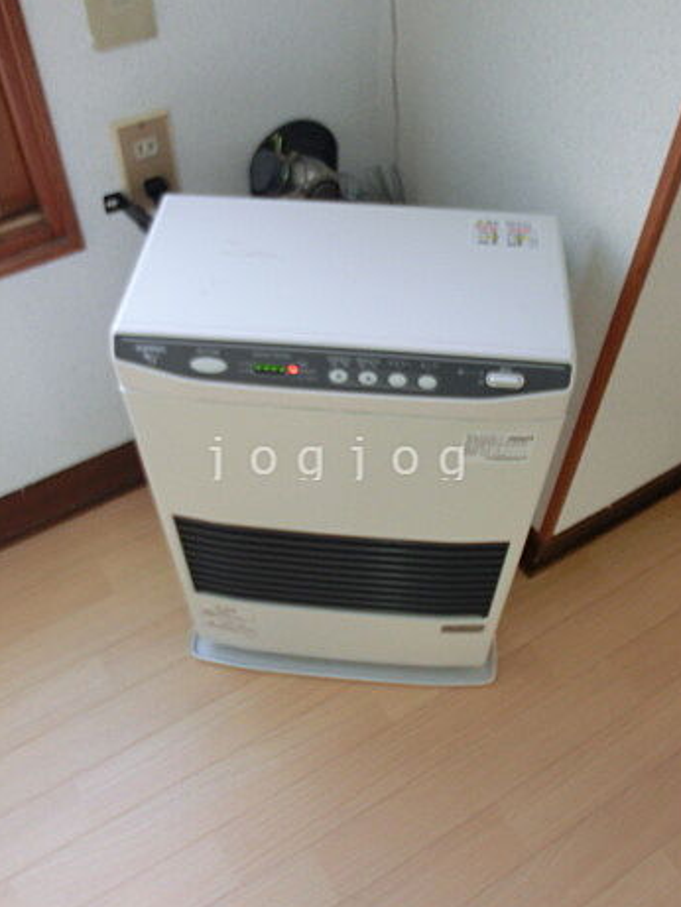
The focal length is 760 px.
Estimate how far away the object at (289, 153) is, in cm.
106.7
